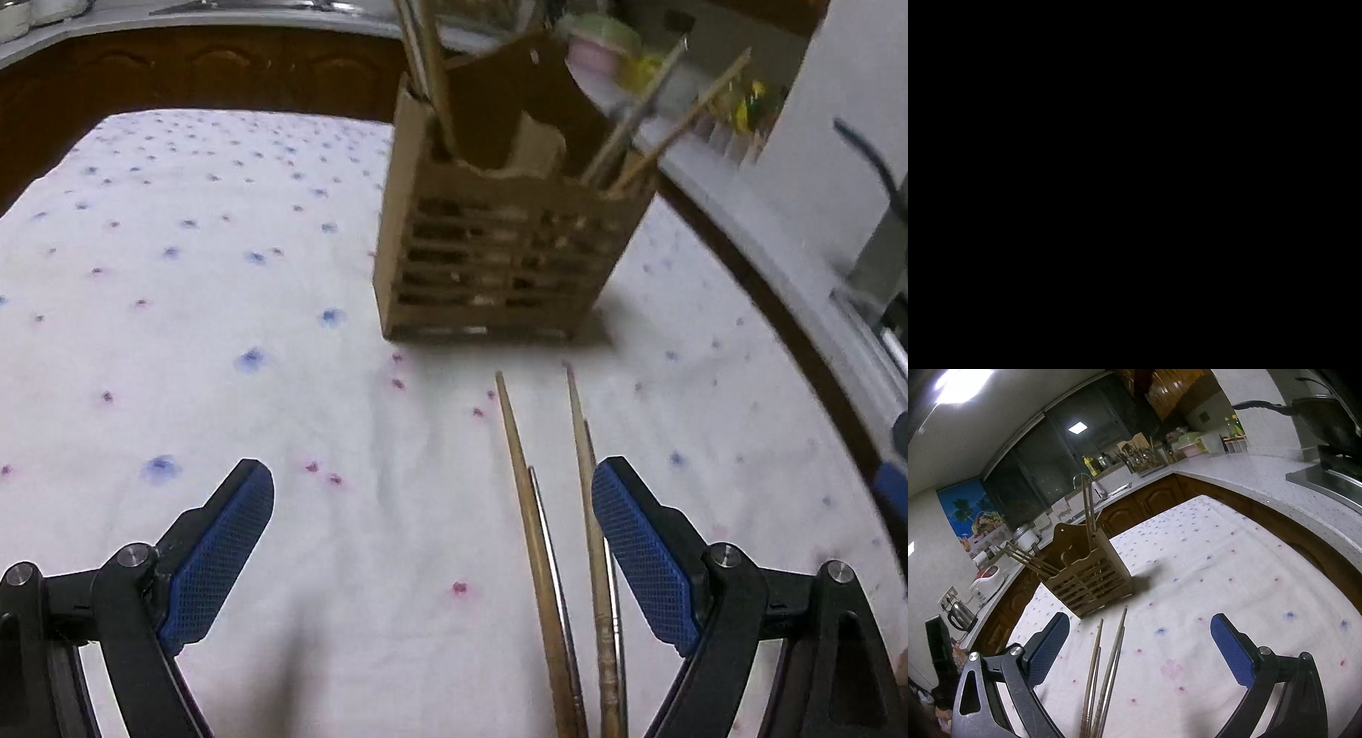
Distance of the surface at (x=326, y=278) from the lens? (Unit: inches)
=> 11.5
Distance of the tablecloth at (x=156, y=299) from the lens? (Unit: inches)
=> 9.3
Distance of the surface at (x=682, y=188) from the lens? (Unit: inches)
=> 24.3
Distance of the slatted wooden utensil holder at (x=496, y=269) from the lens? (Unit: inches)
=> 10.0
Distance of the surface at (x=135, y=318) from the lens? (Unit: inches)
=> 8.8
